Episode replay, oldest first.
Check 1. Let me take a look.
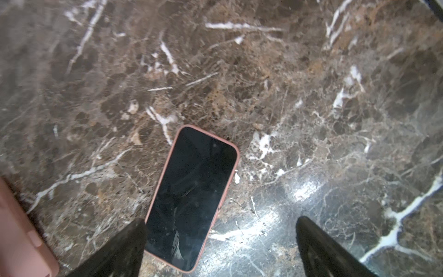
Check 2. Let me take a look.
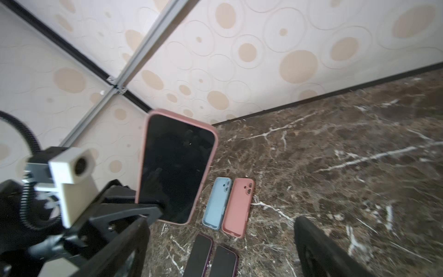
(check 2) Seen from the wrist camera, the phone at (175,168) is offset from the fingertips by 5 centimeters left.
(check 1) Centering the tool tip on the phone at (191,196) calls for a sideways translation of 3 centimeters left.
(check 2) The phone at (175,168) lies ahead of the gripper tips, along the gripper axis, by 8 centimeters.
